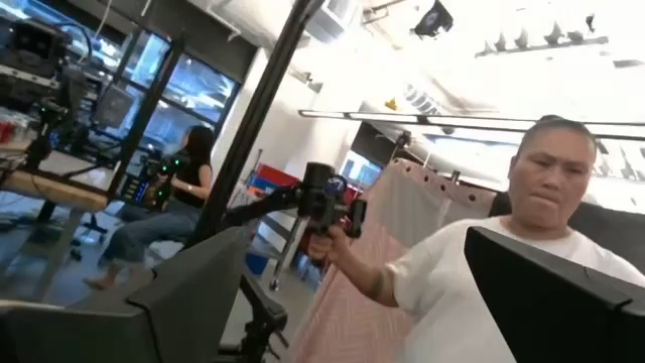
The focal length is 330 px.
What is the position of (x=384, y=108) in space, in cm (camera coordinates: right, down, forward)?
(72.9, -94.2, 401.5)

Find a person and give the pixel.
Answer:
(443, 277)

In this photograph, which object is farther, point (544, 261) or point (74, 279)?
point (74, 279)

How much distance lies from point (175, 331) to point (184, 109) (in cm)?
355.2

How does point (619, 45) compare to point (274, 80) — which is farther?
point (619, 45)

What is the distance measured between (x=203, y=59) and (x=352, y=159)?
228.7 centimetres

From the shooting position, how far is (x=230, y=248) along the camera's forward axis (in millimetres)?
92

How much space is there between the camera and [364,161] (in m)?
4.671

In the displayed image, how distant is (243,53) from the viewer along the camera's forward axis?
336.8cm

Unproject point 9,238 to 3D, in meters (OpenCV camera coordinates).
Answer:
(-2.466, 0.418, 2.522)

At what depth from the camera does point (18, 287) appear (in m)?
2.089

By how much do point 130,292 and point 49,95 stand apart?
1.977 ft

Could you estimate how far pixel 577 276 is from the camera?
0.226 ft

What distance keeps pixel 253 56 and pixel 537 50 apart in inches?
101.12

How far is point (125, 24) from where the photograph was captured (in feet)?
8.822

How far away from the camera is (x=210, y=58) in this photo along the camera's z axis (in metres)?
3.221

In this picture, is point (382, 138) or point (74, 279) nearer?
point (74, 279)

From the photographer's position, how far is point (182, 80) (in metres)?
3.192
